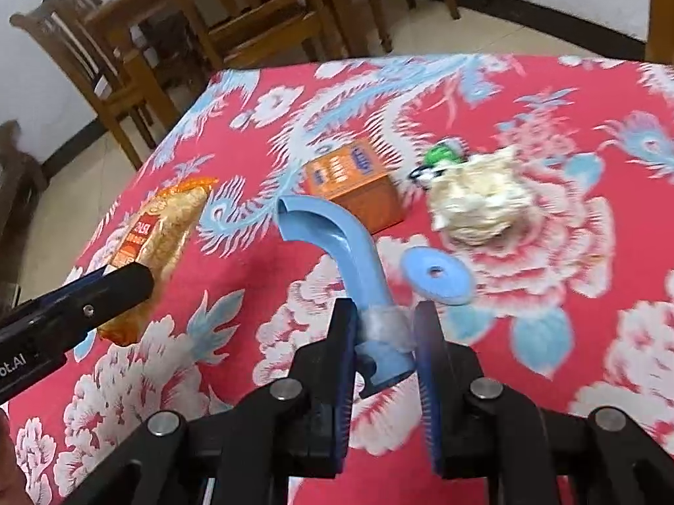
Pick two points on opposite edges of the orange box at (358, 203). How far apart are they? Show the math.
Physical size ≈ 6.0 cm
Edge pixels: (333, 150), (372, 233)
Size in pixels = √((372 − 333)² + (233 − 150)²) = 92 px
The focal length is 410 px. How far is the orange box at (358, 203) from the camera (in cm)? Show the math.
Distance from the camera = focal length × physical size ÷ size in pixels = 410 × 6.0 ÷ 92 = 26.7 cm
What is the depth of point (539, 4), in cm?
138.8
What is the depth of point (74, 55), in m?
1.074
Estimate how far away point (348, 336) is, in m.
0.100
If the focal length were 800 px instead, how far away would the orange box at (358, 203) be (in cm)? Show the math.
Distance from the camera = focal length × physical size ÷ size in pixels = 800 × 6.0 ÷ 92 = 52.2 cm
